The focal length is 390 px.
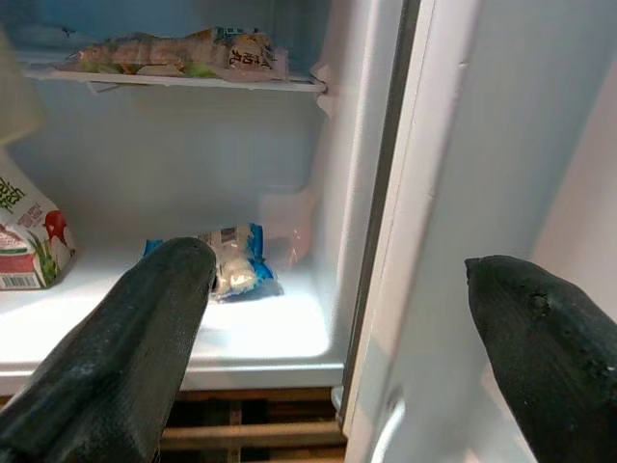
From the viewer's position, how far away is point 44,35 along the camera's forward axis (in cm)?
41.5

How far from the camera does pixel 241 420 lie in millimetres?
307

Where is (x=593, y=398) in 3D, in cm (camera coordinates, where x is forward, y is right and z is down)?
(5.9, 4.3, 2.6)

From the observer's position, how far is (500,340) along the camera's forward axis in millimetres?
84

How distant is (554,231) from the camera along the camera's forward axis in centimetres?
13.7

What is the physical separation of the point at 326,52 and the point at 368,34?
0.362 feet

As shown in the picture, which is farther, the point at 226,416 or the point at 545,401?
the point at 226,416

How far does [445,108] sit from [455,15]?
0.027 meters

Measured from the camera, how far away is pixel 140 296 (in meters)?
0.067

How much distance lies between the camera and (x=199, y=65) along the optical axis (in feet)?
0.993

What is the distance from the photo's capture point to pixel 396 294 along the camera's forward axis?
0.524 feet

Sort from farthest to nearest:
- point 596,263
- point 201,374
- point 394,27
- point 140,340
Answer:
point 201,374, point 394,27, point 596,263, point 140,340

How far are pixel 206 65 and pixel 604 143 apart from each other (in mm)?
269

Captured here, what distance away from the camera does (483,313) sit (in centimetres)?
9.1

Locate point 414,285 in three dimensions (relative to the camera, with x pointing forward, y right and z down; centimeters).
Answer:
(15.3, 4.1, 2.3)

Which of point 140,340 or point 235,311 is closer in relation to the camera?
point 140,340

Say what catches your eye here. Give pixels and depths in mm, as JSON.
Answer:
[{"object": "lowest white shelf", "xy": [241, 333], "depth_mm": 327}]

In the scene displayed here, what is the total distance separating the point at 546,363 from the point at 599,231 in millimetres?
81
